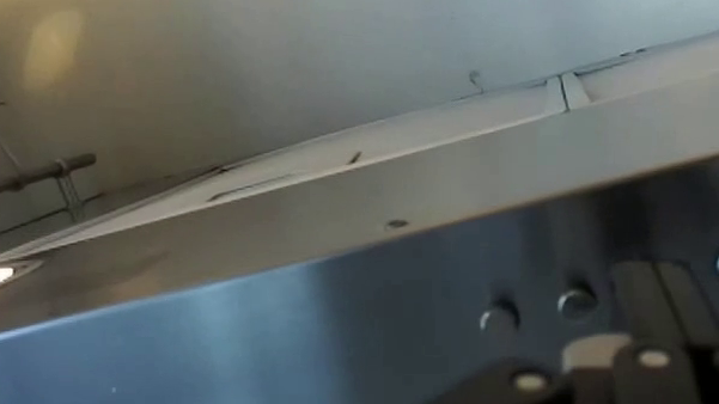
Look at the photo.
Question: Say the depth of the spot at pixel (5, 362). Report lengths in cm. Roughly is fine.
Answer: 22 cm.

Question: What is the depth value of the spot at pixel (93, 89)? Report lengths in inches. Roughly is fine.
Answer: 28 in or so.

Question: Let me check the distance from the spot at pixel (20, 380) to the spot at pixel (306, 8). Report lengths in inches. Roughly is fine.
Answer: Best guess: 19 in.

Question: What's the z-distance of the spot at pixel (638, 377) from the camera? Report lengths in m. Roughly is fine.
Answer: Looks like 0.12 m.

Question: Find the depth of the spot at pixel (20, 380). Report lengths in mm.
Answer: Roughly 222 mm.

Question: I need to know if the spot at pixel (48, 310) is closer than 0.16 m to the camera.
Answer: nope

